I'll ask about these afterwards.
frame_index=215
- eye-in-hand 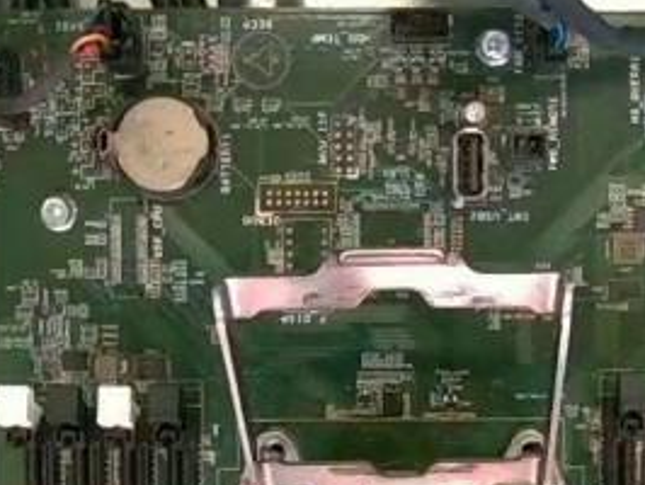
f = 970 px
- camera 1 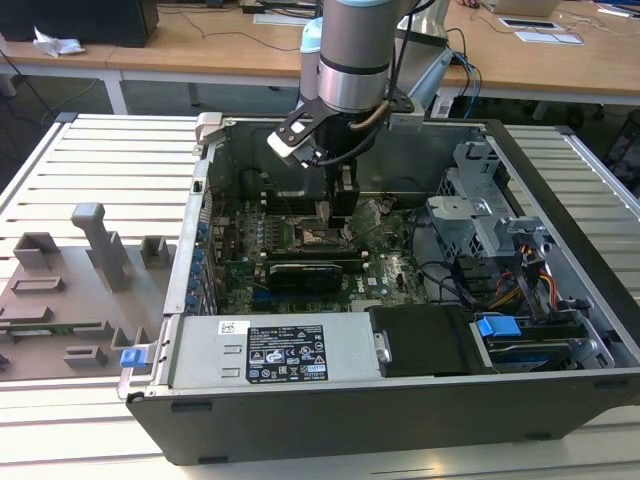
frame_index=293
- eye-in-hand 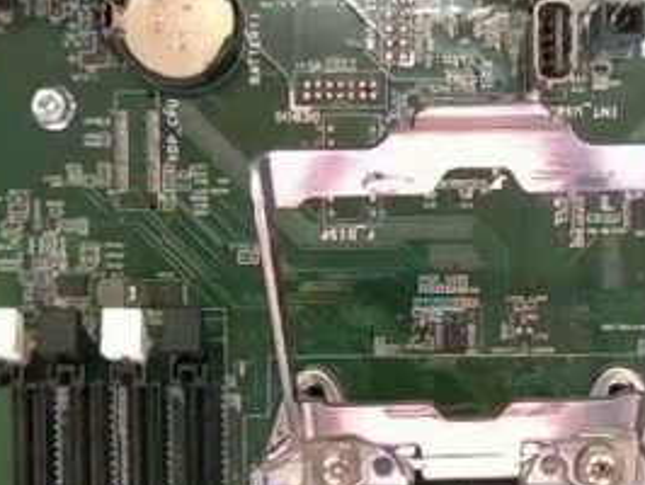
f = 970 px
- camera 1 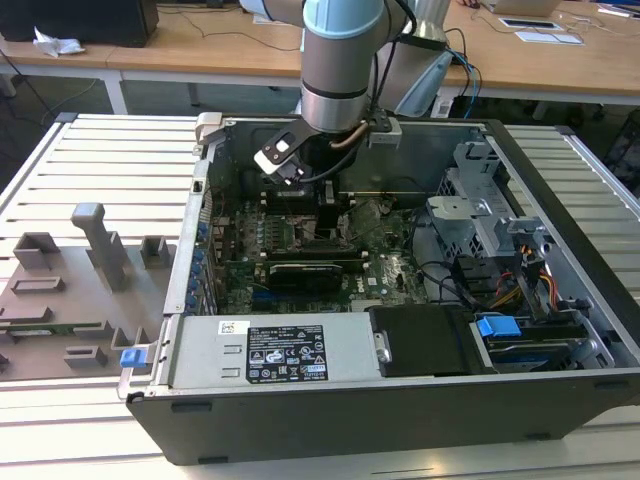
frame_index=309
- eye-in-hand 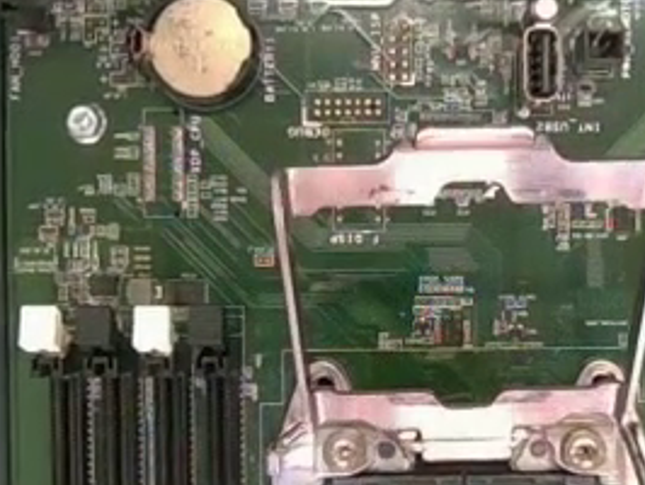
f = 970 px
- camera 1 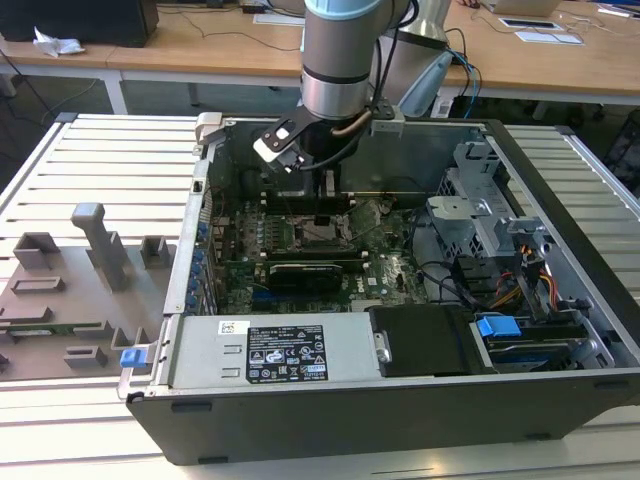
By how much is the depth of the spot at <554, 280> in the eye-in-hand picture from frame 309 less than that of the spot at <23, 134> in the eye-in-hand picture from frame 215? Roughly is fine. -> 30 mm.
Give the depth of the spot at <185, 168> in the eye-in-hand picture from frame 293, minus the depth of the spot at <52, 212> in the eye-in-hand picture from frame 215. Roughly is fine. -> -37 mm.
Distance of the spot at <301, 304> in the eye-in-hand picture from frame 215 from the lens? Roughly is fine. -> 208 mm.
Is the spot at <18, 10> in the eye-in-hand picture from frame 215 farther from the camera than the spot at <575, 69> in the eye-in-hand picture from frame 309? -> Yes.
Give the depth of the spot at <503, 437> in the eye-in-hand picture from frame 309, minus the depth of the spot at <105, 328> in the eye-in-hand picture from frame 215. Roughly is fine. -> -32 mm.
